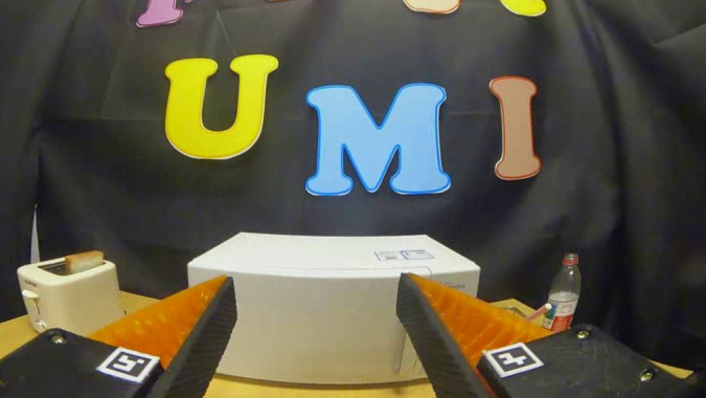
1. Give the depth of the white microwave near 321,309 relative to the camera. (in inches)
16.6 inches
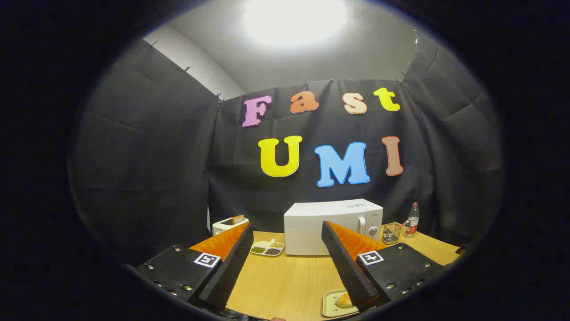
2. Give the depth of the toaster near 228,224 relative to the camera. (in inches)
22.6 inches
